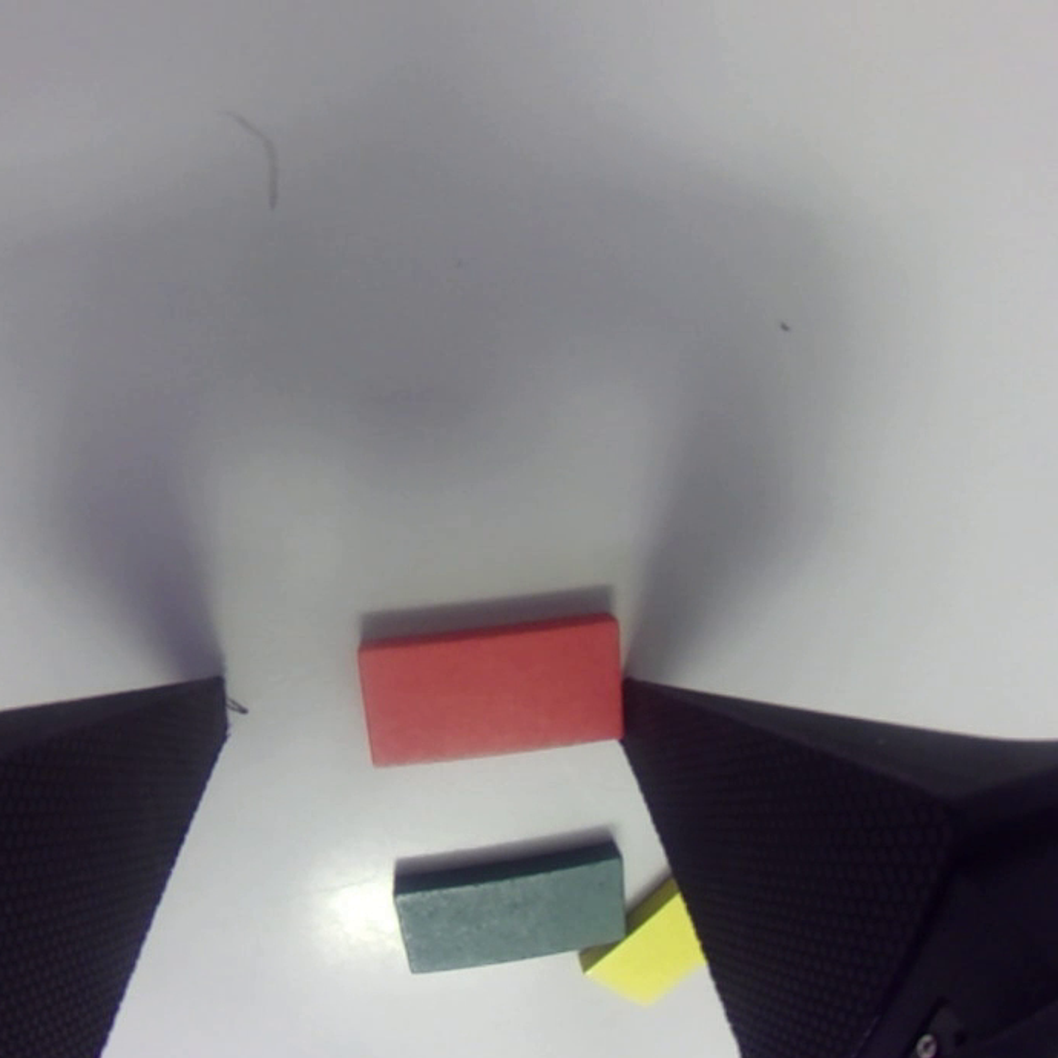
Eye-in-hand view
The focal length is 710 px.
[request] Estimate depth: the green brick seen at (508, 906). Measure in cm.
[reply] 11.0 cm
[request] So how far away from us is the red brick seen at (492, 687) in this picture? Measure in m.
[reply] 0.105 m
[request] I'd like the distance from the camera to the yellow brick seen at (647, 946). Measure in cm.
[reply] 11.2 cm
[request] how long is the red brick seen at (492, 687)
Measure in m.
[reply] 0.040 m
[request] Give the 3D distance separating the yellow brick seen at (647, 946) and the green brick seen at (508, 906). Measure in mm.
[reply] 31 mm
